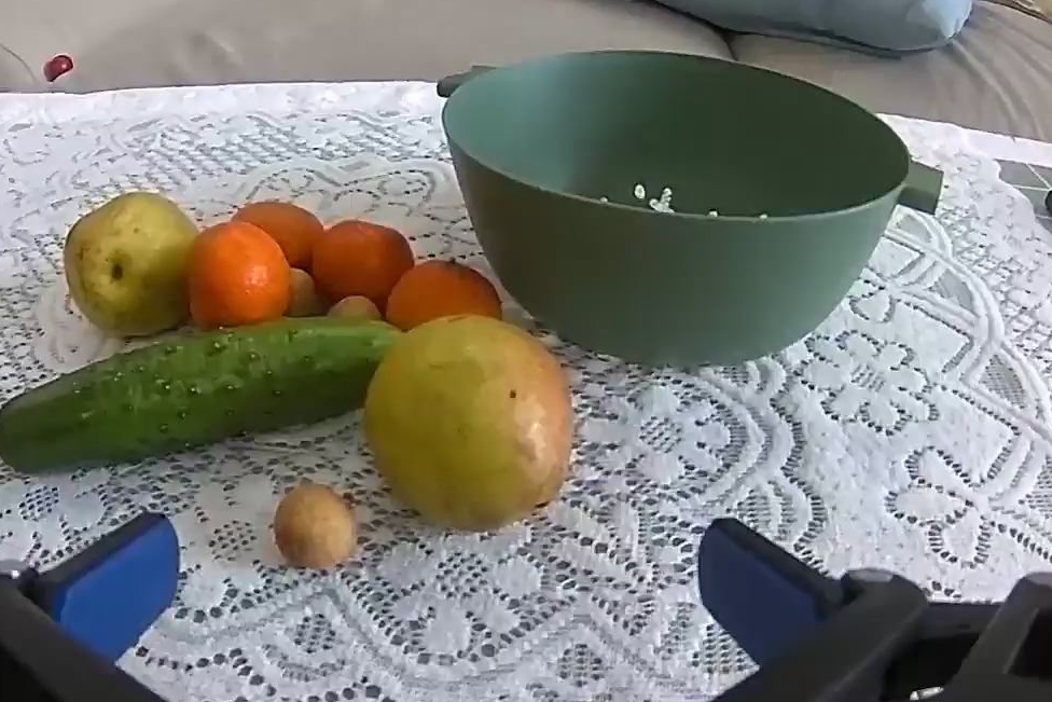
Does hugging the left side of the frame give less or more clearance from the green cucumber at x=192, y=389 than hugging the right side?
less
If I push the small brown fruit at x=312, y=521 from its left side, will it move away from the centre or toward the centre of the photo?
toward the centre
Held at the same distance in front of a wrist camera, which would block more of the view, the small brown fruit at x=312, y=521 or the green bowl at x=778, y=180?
the green bowl
